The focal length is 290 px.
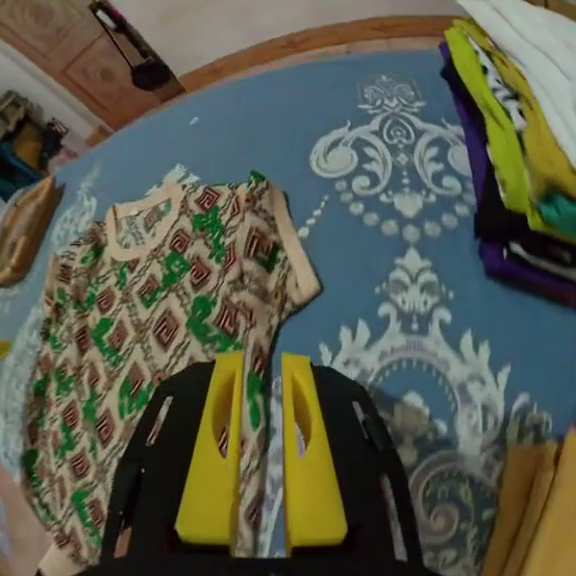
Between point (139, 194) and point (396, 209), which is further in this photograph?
point (139, 194)

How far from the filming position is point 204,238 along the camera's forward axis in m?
0.468

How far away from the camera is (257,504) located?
25.8cm

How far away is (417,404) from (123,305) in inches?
19.57

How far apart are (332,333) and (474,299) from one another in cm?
16.6

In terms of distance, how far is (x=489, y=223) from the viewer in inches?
10.22

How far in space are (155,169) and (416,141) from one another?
55.8 cm

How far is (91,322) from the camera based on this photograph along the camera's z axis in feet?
1.676

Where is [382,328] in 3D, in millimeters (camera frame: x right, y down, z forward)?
(104, 41, 312)

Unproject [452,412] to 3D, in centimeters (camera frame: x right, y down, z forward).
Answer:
(16.8, 11.4, 24.9)

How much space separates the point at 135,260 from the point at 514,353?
0.608 m

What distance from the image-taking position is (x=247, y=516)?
9.56 inches

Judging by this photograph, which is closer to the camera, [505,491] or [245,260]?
[505,491]

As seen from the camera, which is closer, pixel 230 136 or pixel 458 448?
pixel 458 448

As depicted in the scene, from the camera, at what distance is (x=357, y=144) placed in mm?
451

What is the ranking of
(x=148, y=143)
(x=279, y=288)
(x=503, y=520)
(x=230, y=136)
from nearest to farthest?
1. (x=503, y=520)
2. (x=279, y=288)
3. (x=230, y=136)
4. (x=148, y=143)

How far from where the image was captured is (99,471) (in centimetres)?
35.0

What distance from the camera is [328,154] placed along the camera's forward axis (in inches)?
18.12

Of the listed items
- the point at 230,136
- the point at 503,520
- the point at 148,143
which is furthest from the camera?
the point at 148,143

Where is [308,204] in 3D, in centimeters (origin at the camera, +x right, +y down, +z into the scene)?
(3.0, -12.2, 42.7)

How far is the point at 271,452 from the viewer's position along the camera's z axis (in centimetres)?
28.7

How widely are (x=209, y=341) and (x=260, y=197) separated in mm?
217

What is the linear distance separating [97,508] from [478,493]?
544mm
